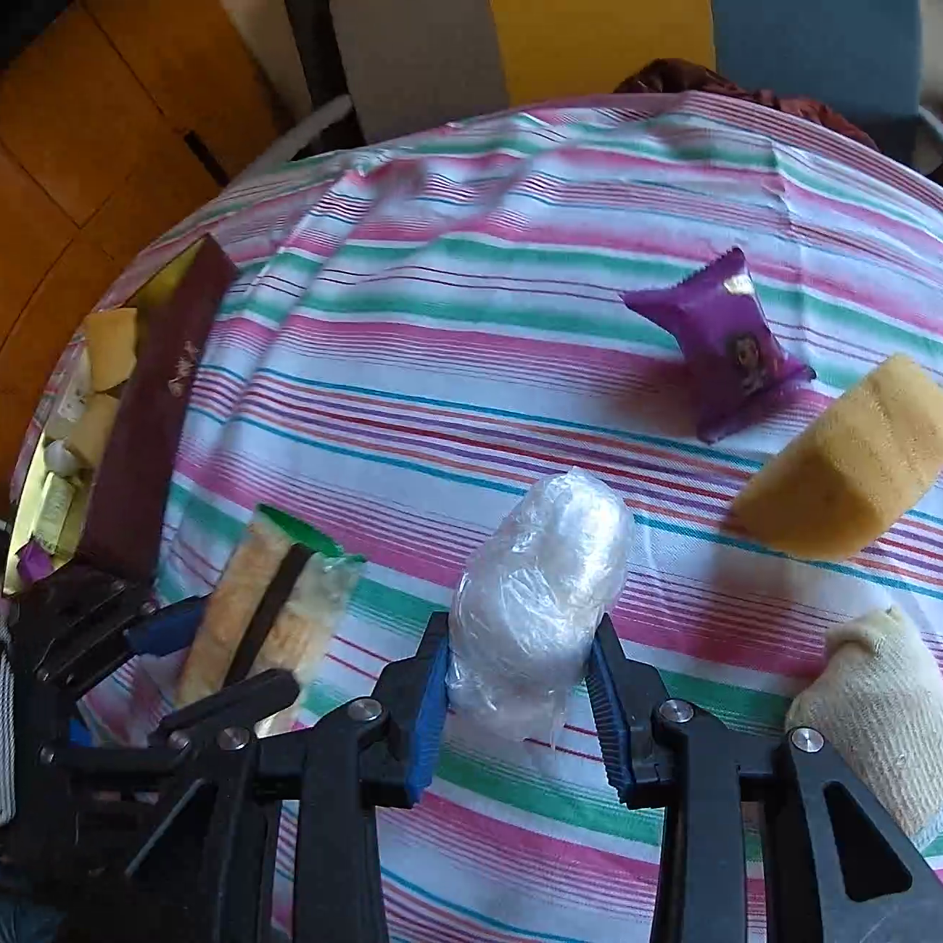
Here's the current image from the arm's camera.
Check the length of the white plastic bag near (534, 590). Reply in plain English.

Probably 2.8 inches.

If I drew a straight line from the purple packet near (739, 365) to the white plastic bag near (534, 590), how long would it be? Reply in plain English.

4.3 inches or so.

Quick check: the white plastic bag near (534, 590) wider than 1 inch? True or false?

true

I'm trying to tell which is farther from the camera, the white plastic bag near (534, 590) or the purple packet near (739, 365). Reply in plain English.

The purple packet is the farther one.

